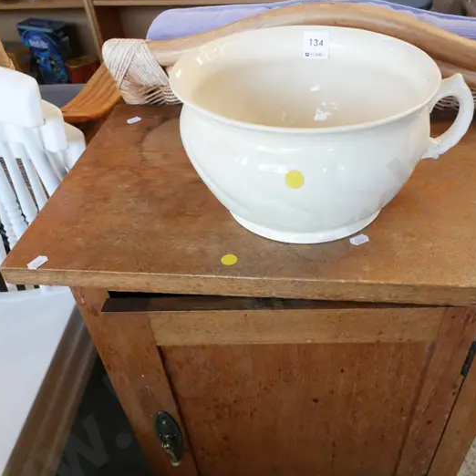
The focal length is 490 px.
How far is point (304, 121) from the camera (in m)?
0.421
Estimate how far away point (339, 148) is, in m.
0.421
